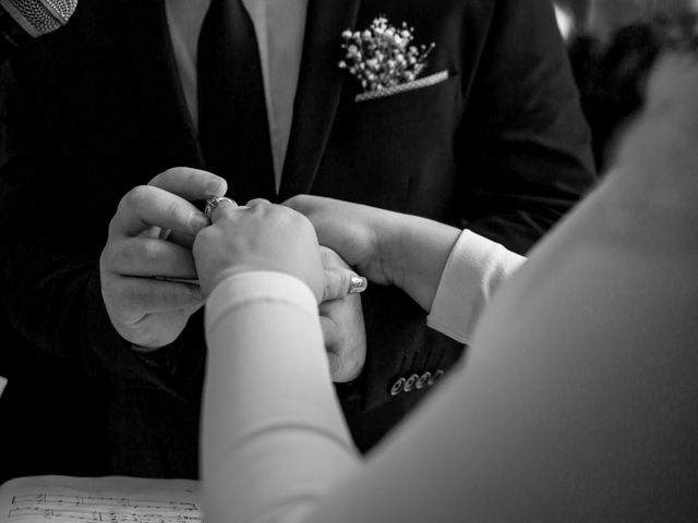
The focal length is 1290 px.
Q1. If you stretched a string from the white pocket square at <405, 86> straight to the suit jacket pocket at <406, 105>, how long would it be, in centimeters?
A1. 1.7

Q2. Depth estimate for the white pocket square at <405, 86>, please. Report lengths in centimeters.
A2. 115.0

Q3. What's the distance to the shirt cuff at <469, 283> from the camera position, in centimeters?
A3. 100.1

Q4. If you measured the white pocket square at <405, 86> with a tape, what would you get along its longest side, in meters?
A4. 0.085

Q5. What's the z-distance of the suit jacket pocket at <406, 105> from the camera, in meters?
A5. 1.151

